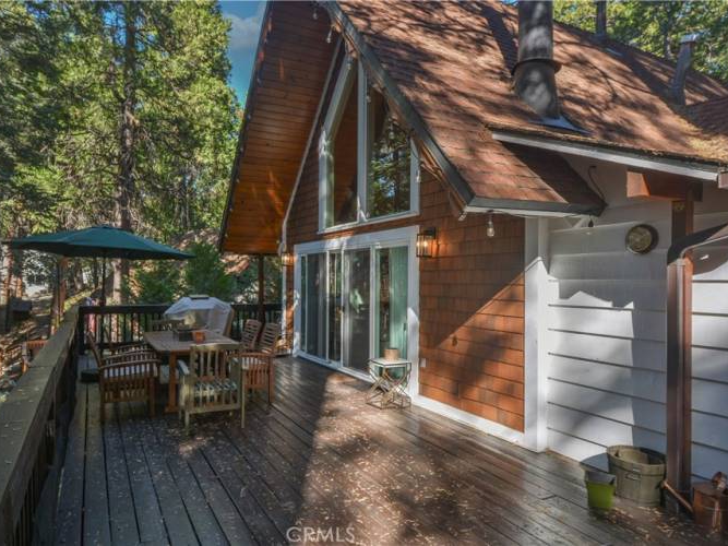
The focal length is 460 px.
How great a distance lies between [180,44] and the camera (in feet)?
45.1

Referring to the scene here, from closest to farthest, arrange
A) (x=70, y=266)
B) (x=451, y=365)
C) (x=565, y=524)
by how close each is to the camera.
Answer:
(x=565, y=524) < (x=451, y=365) < (x=70, y=266)

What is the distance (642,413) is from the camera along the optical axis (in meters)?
3.57

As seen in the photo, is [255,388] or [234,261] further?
[234,261]

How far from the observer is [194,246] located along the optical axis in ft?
34.9

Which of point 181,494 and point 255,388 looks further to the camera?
point 255,388

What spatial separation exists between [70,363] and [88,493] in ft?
7.88

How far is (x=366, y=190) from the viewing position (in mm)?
6819

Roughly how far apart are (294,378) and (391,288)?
6.84 feet

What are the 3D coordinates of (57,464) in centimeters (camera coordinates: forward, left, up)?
(330, 227, -142)

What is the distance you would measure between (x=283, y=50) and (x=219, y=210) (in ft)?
38.0

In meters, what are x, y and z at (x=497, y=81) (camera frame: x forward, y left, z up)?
(4.84, -1.35, 1.96)

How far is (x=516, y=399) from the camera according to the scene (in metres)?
4.35

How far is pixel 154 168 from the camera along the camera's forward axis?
13.8m

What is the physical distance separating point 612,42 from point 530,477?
7051 millimetres

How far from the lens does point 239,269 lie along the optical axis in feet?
47.5

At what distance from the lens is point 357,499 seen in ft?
10.5

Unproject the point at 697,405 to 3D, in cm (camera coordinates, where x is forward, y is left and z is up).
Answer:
(324, -223, -89)

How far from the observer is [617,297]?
374cm

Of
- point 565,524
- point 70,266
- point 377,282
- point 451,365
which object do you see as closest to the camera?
point 565,524

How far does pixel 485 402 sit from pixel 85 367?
6.24 m

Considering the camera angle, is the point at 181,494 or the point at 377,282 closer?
the point at 181,494

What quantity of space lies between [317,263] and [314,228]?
622 millimetres
